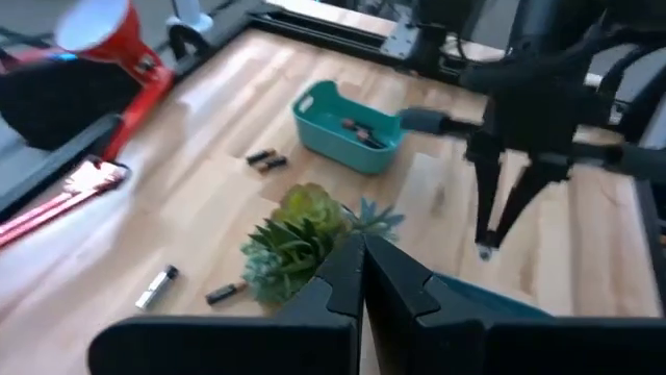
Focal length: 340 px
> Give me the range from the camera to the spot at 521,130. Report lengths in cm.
Looks like 24.2 cm.
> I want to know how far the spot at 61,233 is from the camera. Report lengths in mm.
About 390 mm.
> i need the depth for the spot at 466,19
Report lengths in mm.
I'd estimate 559 mm.
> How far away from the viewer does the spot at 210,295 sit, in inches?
The spot at 210,295 sits about 13.9 in away.
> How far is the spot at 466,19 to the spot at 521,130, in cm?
Best guess: 40.8 cm.
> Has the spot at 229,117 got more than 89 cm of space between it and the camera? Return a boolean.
False
